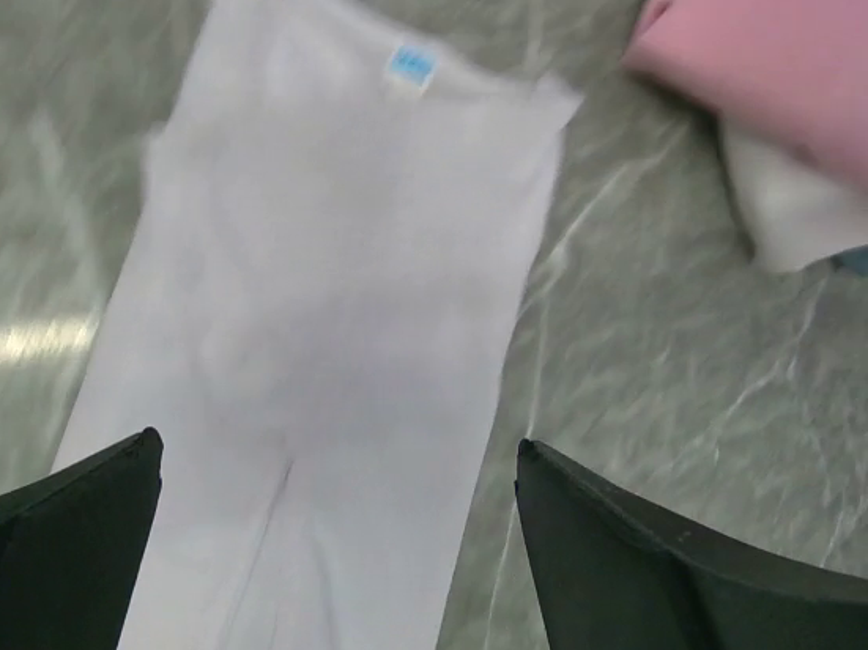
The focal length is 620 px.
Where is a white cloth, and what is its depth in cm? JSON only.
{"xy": [312, 309], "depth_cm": 32.7}
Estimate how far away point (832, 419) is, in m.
0.462
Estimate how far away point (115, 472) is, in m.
0.123
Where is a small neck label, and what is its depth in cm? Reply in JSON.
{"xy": [411, 66], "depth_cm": 33.9}
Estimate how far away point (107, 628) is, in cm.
12.0
